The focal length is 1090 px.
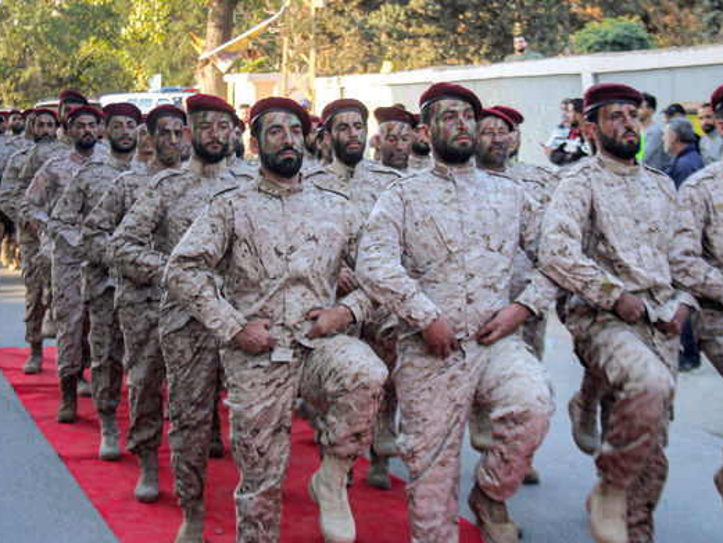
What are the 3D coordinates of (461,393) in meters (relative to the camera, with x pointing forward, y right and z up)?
(4.96, 0.45, -0.56)

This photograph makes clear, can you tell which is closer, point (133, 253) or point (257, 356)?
point (257, 356)

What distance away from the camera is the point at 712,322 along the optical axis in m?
5.44

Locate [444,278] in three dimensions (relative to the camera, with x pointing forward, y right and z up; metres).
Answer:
(5.08, 0.39, -0.03)

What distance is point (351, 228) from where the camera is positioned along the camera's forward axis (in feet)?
17.4

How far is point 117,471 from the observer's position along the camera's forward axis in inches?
279

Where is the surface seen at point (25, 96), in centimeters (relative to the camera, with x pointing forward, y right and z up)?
(4229, -1304, 679)

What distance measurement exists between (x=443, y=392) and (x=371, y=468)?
6.45 feet

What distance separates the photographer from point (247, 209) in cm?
517

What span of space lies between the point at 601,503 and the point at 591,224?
53.4 inches

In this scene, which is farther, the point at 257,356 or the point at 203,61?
the point at 203,61

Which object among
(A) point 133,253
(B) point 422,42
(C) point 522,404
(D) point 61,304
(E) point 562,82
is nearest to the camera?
(C) point 522,404

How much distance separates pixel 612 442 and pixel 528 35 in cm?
2106

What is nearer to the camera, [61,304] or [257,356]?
[257,356]

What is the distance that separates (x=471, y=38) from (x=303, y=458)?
65.4 ft

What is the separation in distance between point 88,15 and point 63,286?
120 ft

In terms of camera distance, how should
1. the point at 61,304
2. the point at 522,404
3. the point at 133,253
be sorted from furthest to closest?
the point at 61,304, the point at 133,253, the point at 522,404

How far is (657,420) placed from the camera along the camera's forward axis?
16.0 ft

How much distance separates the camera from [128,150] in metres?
8.03

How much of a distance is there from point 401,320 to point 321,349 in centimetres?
42

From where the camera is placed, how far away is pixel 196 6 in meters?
40.4

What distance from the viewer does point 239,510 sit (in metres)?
5.00

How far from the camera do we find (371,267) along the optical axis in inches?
196
